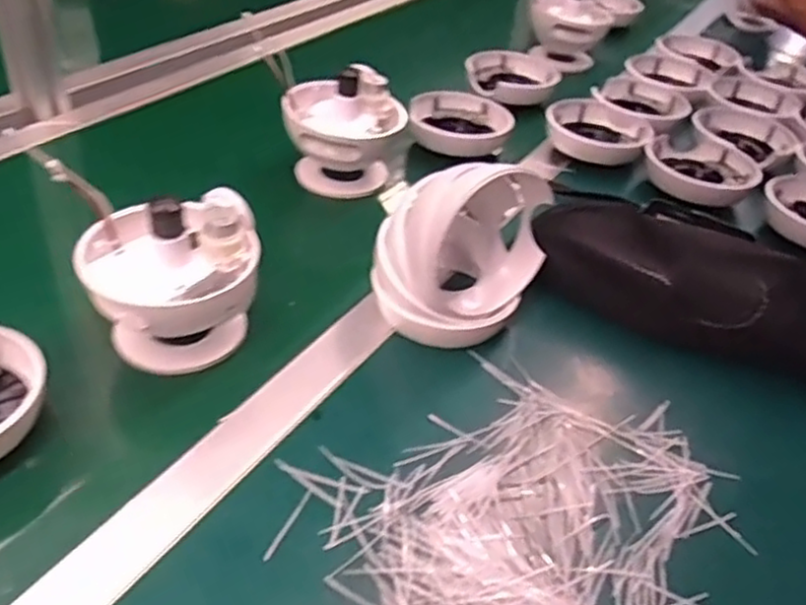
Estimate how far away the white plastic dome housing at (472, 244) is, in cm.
55.3
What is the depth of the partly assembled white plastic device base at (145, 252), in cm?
52.3
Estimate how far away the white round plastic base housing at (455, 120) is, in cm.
82.3
